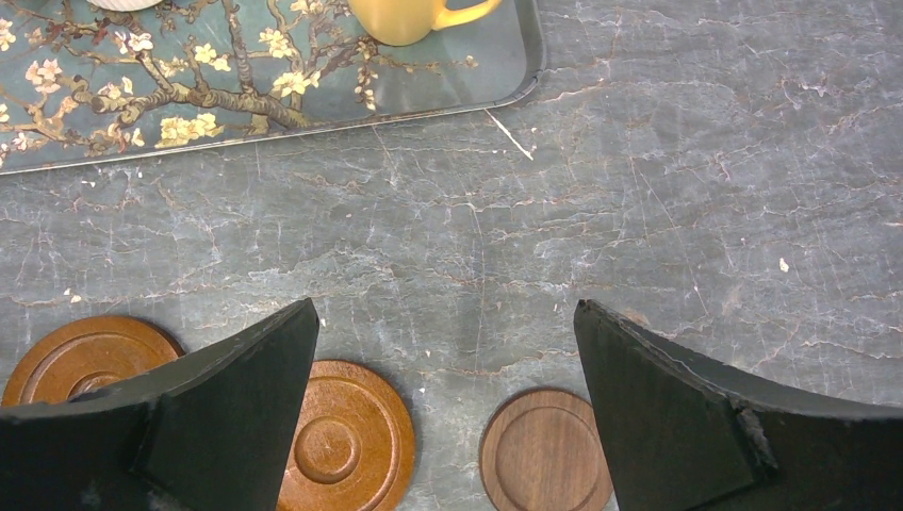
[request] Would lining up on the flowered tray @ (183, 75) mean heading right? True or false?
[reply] false
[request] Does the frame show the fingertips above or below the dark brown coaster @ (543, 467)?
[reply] above
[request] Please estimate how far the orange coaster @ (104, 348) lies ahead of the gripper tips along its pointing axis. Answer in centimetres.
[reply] 5.4 cm
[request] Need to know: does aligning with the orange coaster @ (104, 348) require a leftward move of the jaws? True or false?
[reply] true
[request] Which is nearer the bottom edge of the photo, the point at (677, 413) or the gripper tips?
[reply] the point at (677, 413)
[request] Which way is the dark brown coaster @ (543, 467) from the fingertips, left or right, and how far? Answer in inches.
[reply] right 2.4 in
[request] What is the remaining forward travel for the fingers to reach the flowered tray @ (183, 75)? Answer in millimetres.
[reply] 223 mm
